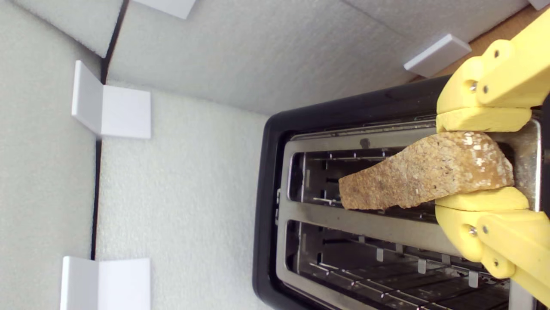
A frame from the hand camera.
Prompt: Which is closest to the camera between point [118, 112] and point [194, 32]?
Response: point [194, 32]

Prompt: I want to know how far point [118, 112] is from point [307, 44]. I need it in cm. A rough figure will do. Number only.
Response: 23

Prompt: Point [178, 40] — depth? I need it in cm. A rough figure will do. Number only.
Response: 33

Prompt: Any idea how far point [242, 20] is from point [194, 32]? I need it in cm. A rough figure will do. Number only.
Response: 5

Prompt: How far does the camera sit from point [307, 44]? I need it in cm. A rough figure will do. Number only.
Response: 35

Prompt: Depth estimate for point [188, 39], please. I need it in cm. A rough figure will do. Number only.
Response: 33

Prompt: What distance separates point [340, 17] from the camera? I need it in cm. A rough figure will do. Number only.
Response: 31

